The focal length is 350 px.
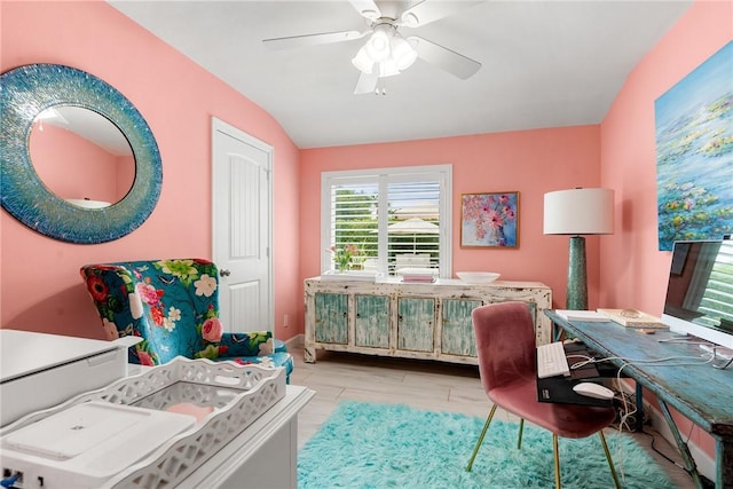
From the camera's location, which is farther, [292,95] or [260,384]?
[292,95]

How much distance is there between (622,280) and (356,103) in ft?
8.39

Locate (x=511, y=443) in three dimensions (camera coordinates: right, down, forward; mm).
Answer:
(826, 1136, 2004)

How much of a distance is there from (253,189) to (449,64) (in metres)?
1.95

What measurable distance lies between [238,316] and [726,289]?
2.93 meters

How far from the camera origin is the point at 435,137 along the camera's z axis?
354 cm

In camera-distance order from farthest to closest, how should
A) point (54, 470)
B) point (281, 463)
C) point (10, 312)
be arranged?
point (10, 312) → point (281, 463) → point (54, 470)

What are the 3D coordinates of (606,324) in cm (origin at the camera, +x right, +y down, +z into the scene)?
(128, 43, 188)

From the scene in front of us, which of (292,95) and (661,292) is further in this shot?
(292,95)

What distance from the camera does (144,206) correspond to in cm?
209

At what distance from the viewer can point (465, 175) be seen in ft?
11.4

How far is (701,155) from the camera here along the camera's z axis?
1.72 metres

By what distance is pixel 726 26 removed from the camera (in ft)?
5.17

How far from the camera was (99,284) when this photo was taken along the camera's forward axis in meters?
1.60

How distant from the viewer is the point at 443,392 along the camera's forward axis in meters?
2.73

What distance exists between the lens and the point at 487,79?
8.86 ft

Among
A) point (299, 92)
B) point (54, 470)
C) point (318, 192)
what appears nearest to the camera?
point (54, 470)

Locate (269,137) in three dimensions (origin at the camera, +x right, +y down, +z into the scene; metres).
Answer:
(-0.92, -1.01, 3.35)

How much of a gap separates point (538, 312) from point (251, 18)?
2.93m

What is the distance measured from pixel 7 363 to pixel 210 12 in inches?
81.9

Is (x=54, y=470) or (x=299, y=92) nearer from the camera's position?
(x=54, y=470)

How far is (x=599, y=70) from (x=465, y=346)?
232 cm

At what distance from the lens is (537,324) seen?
2.89m
